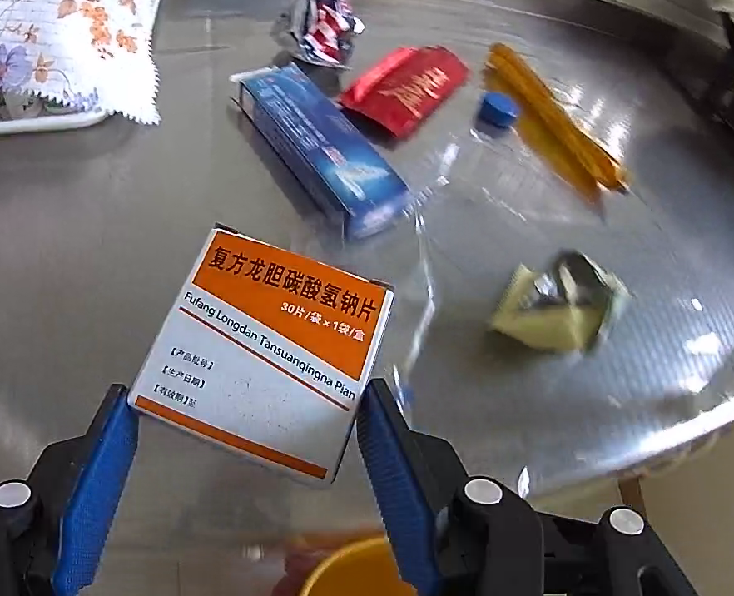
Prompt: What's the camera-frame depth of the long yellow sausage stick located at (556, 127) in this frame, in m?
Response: 0.391

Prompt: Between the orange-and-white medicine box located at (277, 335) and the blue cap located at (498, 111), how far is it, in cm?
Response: 32.6

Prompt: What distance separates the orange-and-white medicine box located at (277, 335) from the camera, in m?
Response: 0.118

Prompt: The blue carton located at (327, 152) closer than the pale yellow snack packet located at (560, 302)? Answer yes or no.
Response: No.

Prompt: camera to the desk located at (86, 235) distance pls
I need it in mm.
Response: 248

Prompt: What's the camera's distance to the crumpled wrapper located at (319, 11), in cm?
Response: 33.9

